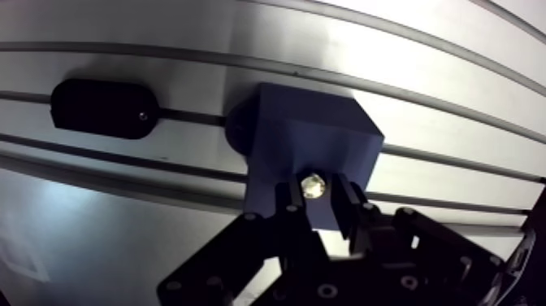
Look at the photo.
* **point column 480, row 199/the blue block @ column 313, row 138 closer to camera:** blue block @ column 313, row 138
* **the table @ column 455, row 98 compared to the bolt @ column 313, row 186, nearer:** bolt
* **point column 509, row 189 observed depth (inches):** 10.9
